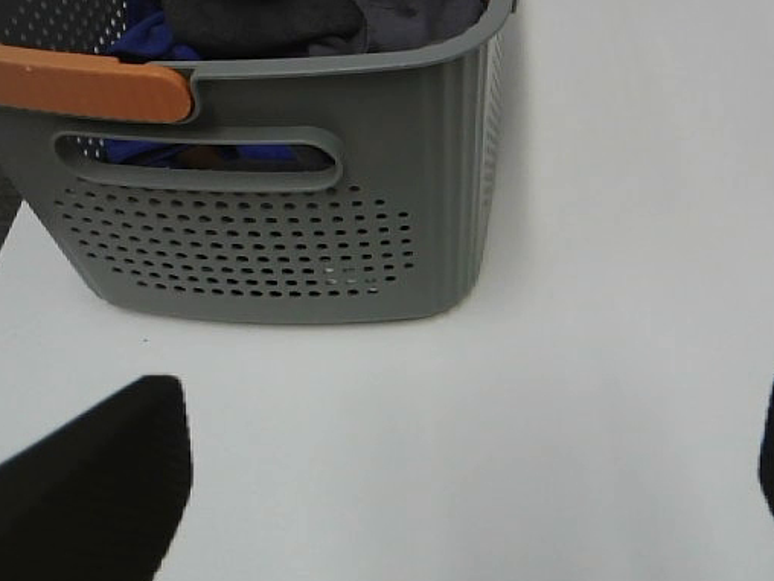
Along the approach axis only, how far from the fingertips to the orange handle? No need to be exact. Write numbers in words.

eighteen centimetres

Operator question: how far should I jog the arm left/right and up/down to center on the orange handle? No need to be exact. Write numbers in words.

left fourteen centimetres / up two centimetres

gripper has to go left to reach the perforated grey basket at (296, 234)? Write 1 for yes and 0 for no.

1

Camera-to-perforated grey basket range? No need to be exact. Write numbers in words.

thirty-six centimetres

